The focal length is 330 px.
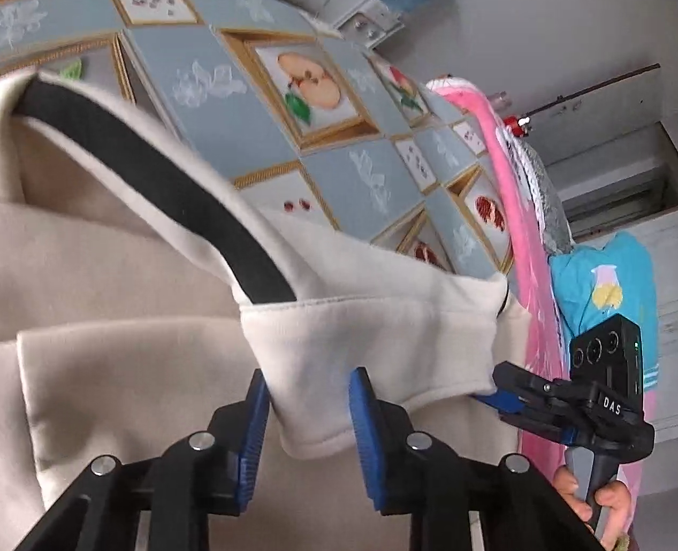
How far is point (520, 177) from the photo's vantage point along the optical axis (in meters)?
0.662

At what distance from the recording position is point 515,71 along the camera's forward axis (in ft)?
5.233

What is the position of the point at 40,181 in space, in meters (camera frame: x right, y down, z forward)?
(-0.105, -0.037, 0.079)

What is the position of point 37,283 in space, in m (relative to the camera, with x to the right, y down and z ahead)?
(-0.090, 0.000, 0.068)

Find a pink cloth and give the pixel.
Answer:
(520,219)

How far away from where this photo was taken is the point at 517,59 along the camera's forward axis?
4.931 ft

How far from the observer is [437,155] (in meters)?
0.384

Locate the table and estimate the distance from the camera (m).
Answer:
(210, 32), 0.180 m

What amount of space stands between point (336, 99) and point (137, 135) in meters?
0.215

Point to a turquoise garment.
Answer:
[616,283]

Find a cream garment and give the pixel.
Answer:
[65,262]

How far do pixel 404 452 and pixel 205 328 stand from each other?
77 mm

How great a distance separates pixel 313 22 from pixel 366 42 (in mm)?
1355

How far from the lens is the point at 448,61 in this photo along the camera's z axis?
5.254ft

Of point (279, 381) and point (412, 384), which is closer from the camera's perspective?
point (279, 381)

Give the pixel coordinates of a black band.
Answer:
(156, 176)

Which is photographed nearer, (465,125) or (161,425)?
(161,425)

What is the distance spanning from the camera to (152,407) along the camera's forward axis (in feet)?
0.295

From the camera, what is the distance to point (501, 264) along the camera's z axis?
373 mm

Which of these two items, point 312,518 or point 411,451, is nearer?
point 411,451

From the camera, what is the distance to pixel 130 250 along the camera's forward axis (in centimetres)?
9.6

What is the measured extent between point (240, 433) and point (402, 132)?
1.109 ft
